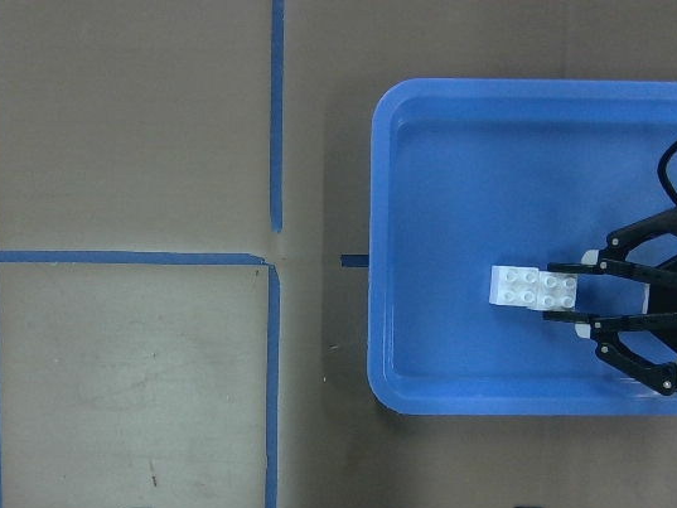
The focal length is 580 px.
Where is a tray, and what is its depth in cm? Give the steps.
Pixel: (390, 252)
Edge pixels: (529, 81), (529, 414)
Size in the image = 414 - 81 = 333 px
Real size ≈ 26.4 cm
Distance = focal length * real size / size in the image = 580 * 26.4 / 333 = 46.0 cm
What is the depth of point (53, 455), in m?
0.511
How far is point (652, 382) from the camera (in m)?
0.424
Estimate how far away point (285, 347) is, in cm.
50.3
